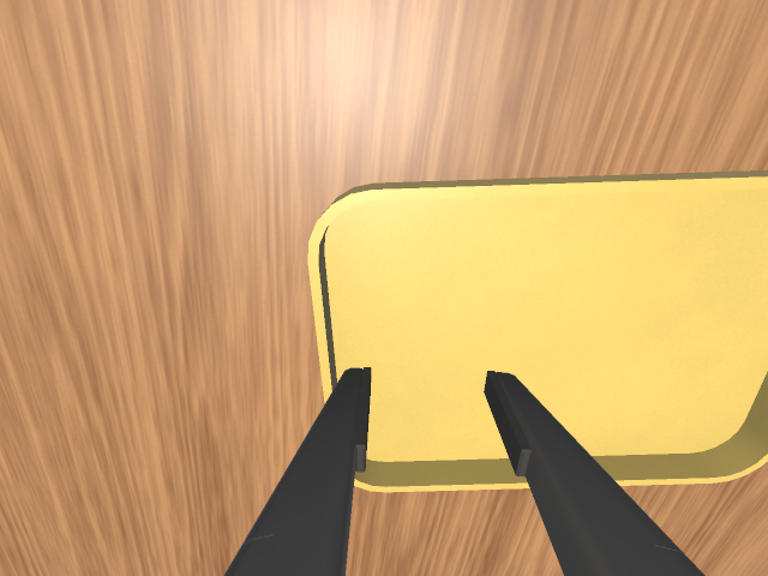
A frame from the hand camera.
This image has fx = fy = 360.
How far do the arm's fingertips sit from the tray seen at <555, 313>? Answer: approx 3.9 centimeters
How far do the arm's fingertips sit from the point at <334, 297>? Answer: approx 3.3 centimeters
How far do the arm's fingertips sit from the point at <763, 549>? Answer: approx 16.8 centimeters
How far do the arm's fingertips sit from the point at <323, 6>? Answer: approx 8.7 centimeters
